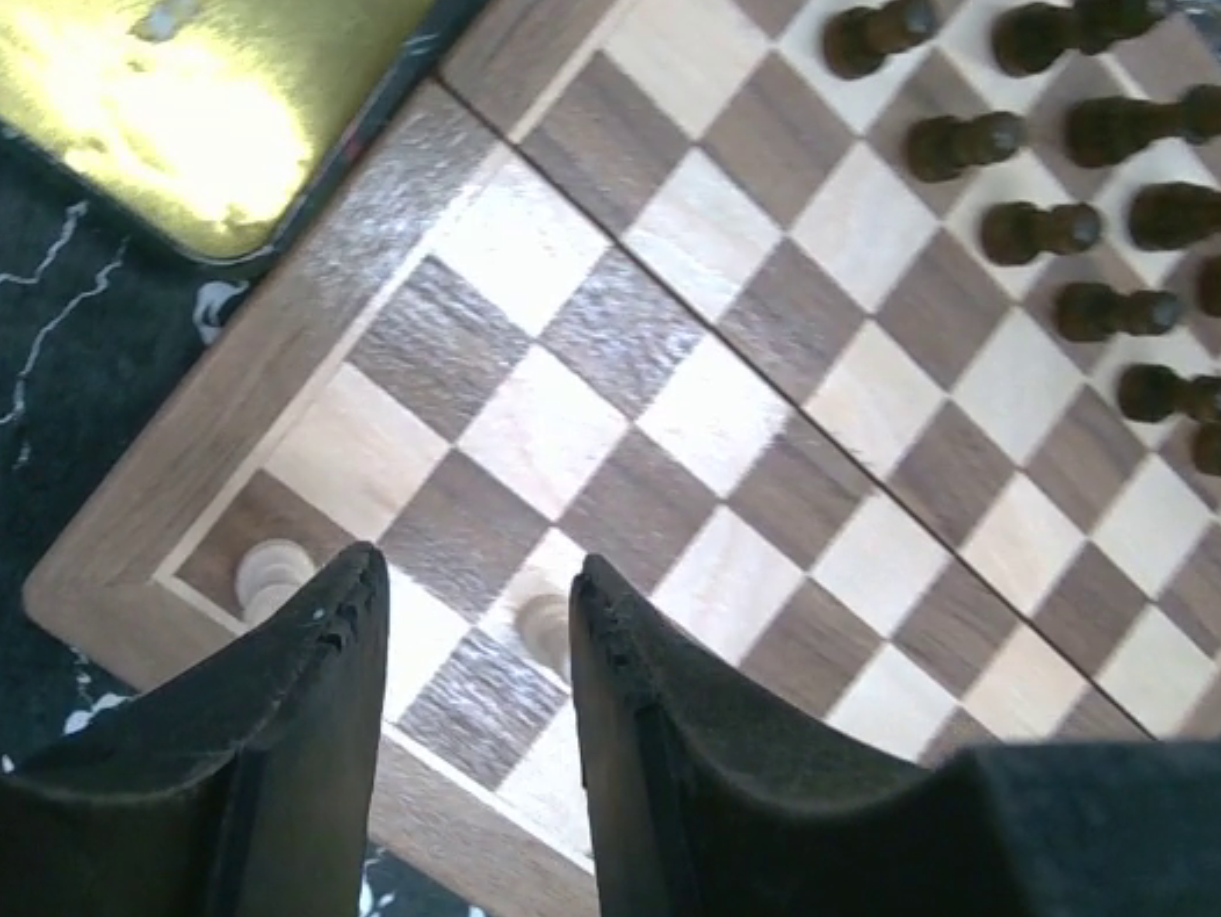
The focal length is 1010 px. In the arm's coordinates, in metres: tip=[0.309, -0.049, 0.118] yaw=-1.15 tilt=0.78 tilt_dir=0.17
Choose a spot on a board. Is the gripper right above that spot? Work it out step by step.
Board: pixel (641, 337)
Where the gripper would land: (396, 490)
Offset right in the image: about 0.057 m
Offset up in the image: about 0.034 m
Image right, in the arm's axes = (cos(yaw), sin(yaw)) = (cos(-1.15), sin(-1.15)) = (0.408, -0.913)
Image up, in the arm's axes = (-sin(yaw), cos(yaw)) = (0.913, 0.408)
Move = offset right * image right + offset up * image up = 0.057 * (0.408, -0.913) + 0.034 * (0.913, 0.408) = (0.054, -0.038) m
Goal = tip + move = (0.309, -0.049) + (0.054, -0.038) = (0.363, -0.087) m
Length of the move = sqrt(0.054^2 + (-0.038)^2) = 0.066 m
Lined up (within 0.02 m)? 0.066 >= 0.02, so no
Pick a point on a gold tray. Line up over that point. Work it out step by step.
Gold tray: pixel (170, 24)
Where the gripper would land: (396, 490)
Offset right in the image: about -0.046 m
Offset up in the image: about 0.102 m
Image right, in the arm's axes = (cos(yaw), sin(yaw)) = (cos(-1.15), sin(-1.15)) = (0.408, -0.913)
Image up, in the arm's axes = (-sin(yaw), cos(yaw)) = (0.913, 0.408)
Move = offset right * image right + offset up * image up = -0.046 * (0.408, -0.913) + 0.102 * (0.913, 0.408) = (0.074, 0.084) m
Goal = tip + move = (0.309, -0.049) + (0.074, 0.084) = (0.383, 0.035) m
Length of the move = sqrt(0.074^2 + 0.084^2) = 0.112 m
Lined up to begin with (within 0.02 m)? 0.112 >= 0.02, so no
